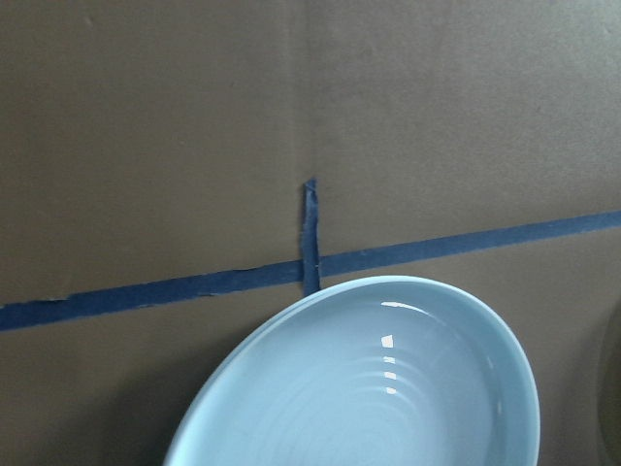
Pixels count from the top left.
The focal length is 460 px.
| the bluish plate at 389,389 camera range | 21.0 centimetres. |
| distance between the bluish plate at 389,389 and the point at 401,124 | 12.1 centimetres. |
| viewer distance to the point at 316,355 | 19.4 centimetres. |
